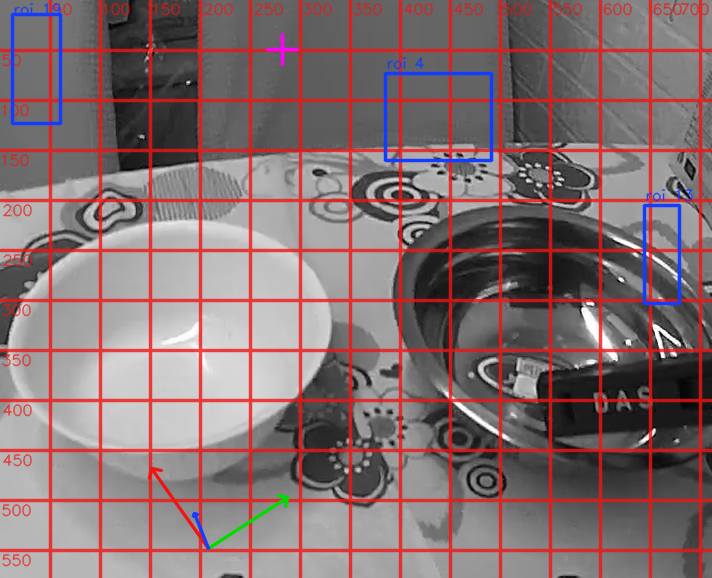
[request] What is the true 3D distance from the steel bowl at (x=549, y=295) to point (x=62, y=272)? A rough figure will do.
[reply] 21 cm
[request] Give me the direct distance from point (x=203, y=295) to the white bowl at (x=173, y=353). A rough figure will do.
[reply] 3 cm
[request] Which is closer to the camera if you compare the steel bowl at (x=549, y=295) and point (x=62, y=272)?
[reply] point (x=62, y=272)
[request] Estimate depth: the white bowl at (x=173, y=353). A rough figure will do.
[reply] 30 cm
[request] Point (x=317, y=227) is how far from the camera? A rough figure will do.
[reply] 38 cm
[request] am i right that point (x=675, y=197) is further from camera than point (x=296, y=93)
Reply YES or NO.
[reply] NO
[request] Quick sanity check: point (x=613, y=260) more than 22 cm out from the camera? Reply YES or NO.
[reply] YES
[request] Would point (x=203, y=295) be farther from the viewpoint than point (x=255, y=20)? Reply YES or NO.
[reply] NO
